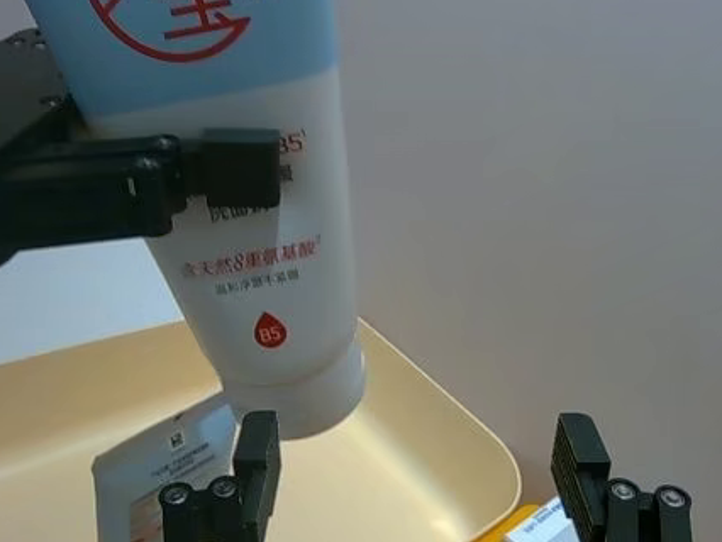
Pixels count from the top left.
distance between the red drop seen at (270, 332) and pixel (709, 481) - 10.6 inches
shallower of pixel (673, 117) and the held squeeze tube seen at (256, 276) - The held squeeze tube seen at (256, 276)
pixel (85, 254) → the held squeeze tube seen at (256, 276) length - 20.7 inches
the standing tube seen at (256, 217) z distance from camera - 6.8 inches
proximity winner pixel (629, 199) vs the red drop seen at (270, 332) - The red drop seen at (270, 332)
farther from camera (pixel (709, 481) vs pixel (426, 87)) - Pixel (426, 87)
